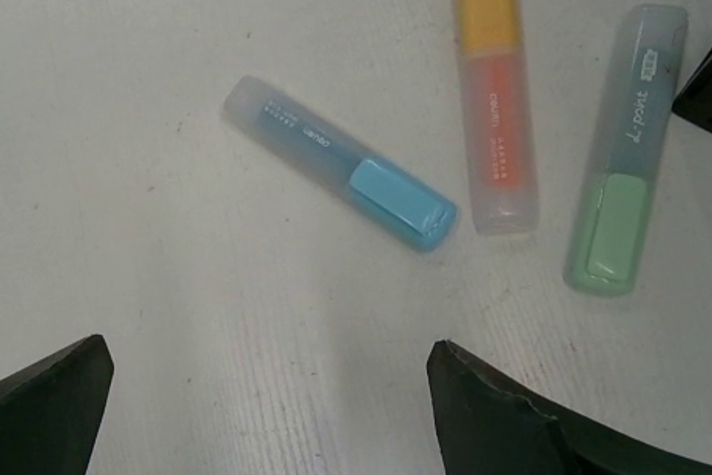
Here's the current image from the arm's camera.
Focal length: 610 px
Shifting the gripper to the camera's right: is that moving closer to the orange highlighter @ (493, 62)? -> yes
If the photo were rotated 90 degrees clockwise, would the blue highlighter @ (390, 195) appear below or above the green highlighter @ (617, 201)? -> above
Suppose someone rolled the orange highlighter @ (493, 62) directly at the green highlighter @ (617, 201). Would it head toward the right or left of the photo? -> right
